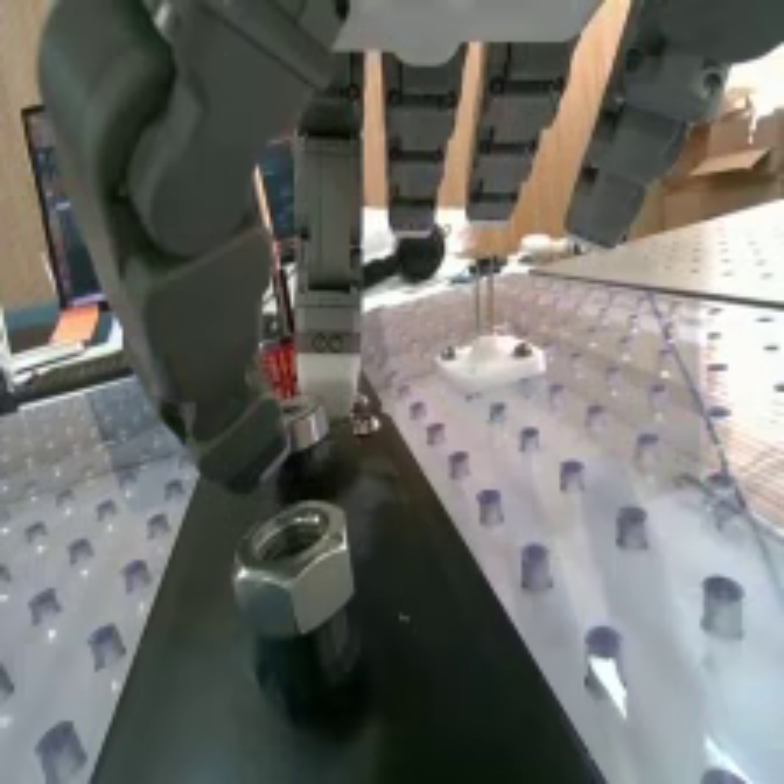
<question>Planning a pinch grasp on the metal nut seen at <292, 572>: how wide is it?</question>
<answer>1.8 centimetres</answer>
